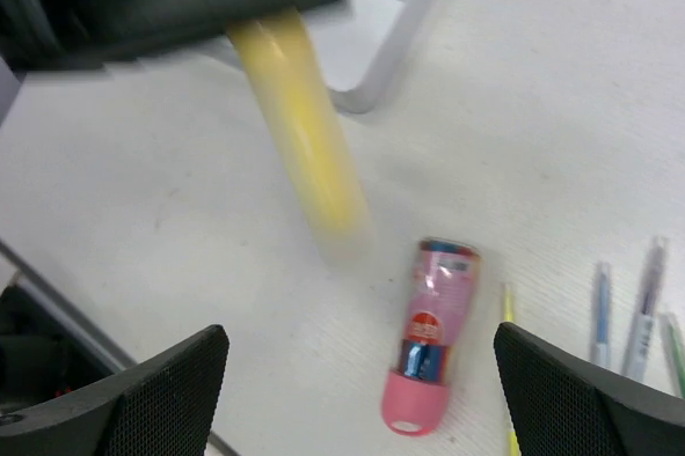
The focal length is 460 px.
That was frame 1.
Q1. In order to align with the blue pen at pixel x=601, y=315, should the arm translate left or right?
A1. Pretty sure it's right.

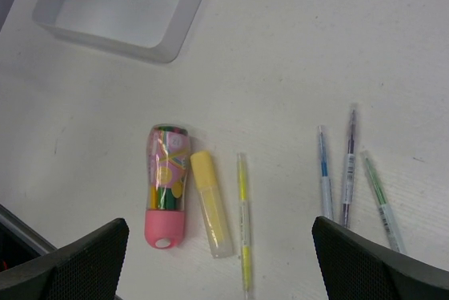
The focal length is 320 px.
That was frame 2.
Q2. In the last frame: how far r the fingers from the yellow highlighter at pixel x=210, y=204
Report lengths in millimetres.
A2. 189 millimeters, roughly.

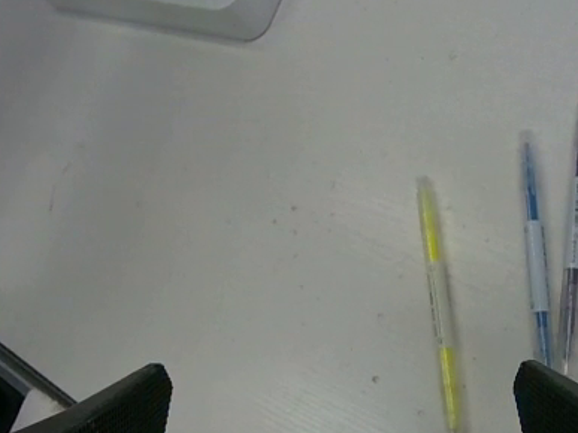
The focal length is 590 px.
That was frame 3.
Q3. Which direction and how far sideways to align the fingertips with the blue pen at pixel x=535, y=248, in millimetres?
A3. From here, 97 millimeters to the right.

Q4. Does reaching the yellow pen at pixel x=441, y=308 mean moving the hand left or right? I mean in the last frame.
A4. Right, I think.

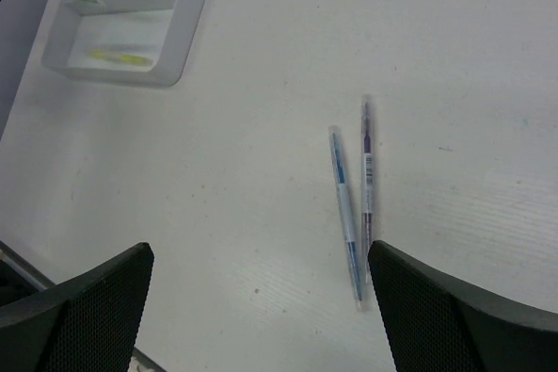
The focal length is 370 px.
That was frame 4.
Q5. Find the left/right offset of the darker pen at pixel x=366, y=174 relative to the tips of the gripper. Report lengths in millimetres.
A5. 82 millimeters to the right, approximately.

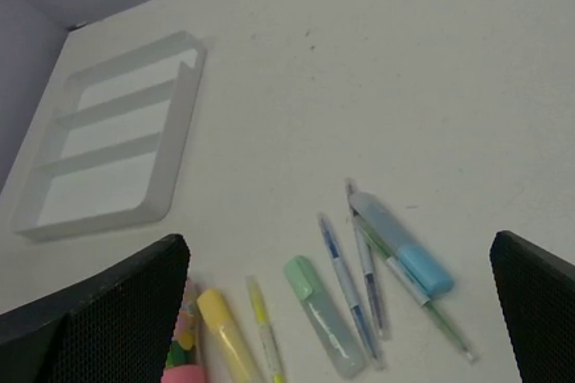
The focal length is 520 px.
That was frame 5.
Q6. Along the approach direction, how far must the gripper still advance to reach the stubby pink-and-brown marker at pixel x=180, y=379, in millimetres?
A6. Around 62 millimeters to go.

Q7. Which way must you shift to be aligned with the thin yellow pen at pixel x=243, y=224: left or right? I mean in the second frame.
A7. My answer: right.

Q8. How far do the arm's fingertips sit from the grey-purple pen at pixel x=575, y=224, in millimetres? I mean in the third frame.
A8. 191 millimeters away.

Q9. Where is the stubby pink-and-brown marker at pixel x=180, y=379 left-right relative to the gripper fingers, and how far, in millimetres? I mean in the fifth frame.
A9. Just about 139 millimeters to the left.

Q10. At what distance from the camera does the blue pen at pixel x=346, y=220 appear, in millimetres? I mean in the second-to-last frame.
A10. Roughly 295 millimeters.

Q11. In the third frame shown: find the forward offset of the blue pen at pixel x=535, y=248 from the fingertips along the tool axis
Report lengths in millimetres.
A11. 128 millimeters ahead.

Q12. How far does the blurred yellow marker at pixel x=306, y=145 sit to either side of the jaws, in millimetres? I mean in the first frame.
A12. Best guess: 18 millimeters to the left.

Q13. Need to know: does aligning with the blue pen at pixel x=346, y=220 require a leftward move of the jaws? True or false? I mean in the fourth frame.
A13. false

